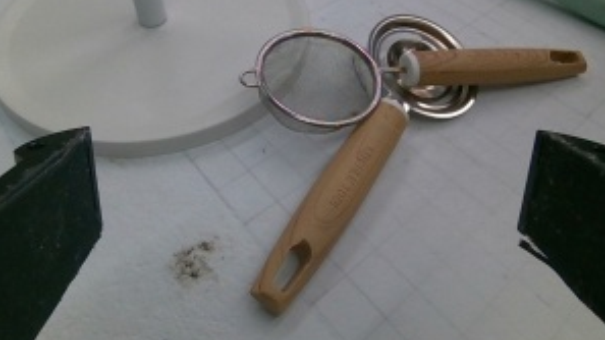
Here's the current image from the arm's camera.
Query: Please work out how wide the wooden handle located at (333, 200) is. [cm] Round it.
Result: Just about 2 cm.
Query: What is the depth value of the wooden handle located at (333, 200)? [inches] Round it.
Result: Looks like 8 in.
